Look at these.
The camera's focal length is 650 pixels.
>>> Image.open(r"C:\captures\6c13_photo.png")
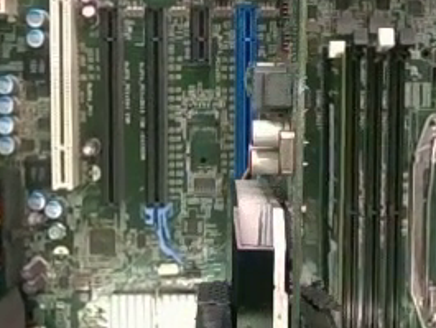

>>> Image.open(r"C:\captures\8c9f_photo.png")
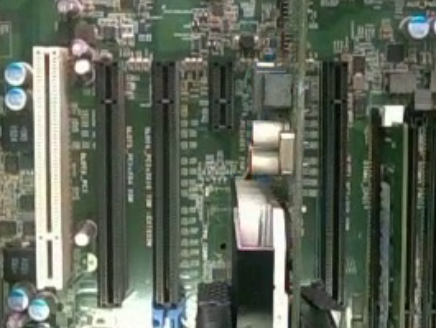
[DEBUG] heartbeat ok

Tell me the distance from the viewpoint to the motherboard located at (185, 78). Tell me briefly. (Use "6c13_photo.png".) Somewhere near 11.6 inches.
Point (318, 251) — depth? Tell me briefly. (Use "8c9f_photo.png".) Somewhere near 9.7 inches.
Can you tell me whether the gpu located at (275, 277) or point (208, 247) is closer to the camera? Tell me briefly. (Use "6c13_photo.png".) Should be the gpu located at (275, 277).
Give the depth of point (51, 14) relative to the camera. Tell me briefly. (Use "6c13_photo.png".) Maybe 11.0 inches.
